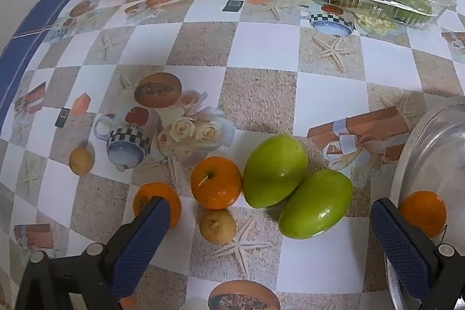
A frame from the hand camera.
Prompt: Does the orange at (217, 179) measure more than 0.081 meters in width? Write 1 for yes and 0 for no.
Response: 0

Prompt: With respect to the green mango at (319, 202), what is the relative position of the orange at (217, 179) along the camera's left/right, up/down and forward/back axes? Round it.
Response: 0.07 meters left, 0.01 meters up, 0.01 meters forward

